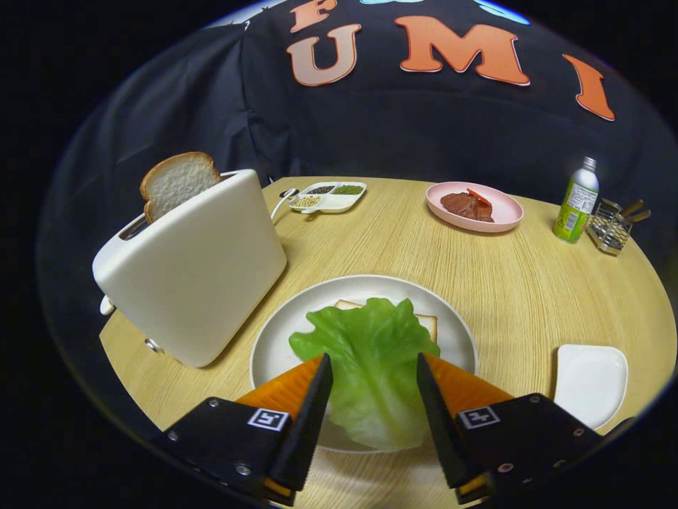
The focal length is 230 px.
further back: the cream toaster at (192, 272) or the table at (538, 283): table
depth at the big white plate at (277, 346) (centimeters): 20
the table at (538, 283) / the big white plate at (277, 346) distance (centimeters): 34
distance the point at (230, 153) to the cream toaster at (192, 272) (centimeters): 88
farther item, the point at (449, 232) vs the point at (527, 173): point at (527, 173)
